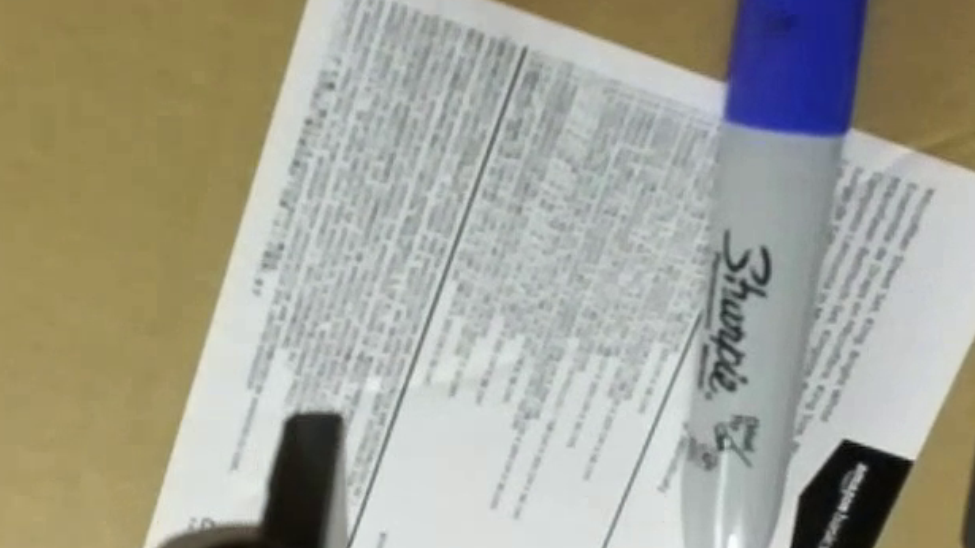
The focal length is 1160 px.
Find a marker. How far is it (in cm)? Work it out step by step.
Position in the image: (798, 27)
Edges: (716, 183), (830, 200)
Span in the image = √((830 - 716)² + (200 - 183)²) = 115 px
Physical span ≈ 1.9 cm
Depth = focal length · physical span / span in the image = 1160 · 1.9 / 115 = 19.2 cm
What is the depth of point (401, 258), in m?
0.213
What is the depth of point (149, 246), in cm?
20.9
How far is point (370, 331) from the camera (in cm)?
21.7
